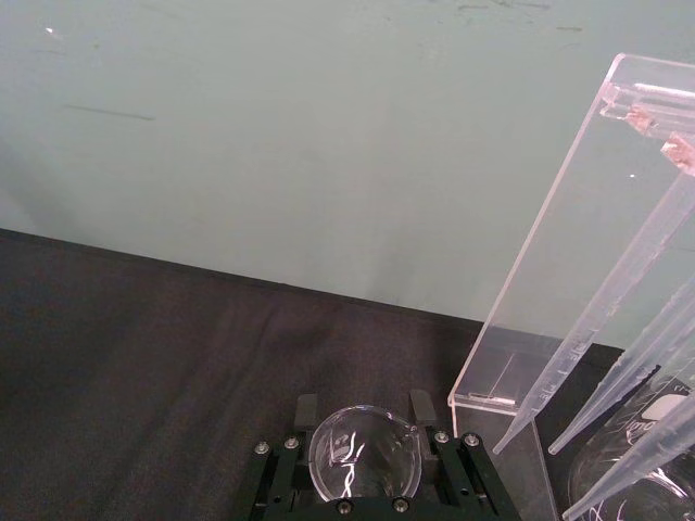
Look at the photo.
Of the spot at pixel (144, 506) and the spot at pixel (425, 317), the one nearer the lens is the spot at pixel (144, 506).
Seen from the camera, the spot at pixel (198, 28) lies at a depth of 46.8 centimeters.
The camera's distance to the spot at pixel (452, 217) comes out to 58.0 centimeters.
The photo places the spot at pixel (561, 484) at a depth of 22.5 centimeters.
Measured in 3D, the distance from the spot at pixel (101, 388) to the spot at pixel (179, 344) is 4.6 centimeters.
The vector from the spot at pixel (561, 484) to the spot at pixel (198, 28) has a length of 52.7 centimeters.
